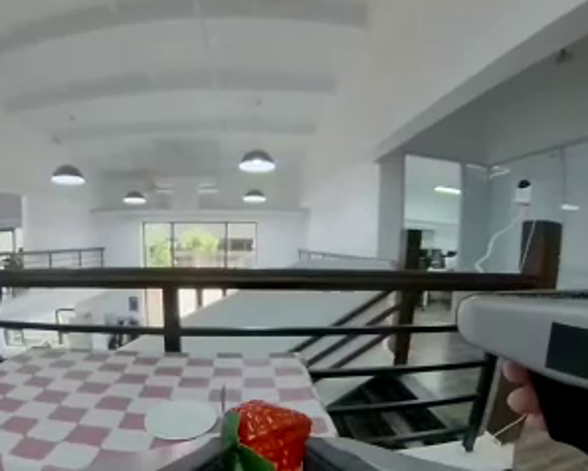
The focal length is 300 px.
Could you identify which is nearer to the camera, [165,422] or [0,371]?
[165,422]

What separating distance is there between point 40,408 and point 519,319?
2.780ft

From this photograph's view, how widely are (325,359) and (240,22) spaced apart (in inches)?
148.76

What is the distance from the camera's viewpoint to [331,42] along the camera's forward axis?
3653mm

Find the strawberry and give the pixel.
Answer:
[274,440]

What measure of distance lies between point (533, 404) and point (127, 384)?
83.9 centimetres

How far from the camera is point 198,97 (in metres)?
4.619

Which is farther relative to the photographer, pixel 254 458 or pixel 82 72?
pixel 82 72

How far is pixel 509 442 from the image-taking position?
1217 millimetres

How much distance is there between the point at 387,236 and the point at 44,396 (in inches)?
146.21

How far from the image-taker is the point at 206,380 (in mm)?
723

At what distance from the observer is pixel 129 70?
370.1 cm

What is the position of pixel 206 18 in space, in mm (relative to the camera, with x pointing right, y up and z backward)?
(-913, 2501, -3056)

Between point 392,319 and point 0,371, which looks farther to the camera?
point 392,319

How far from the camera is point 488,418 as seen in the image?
1.298 m

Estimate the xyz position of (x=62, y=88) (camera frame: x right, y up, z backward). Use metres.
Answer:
(-3.298, 2.343, -3.591)

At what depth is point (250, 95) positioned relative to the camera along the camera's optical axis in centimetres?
473.8

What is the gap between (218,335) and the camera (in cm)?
102.1
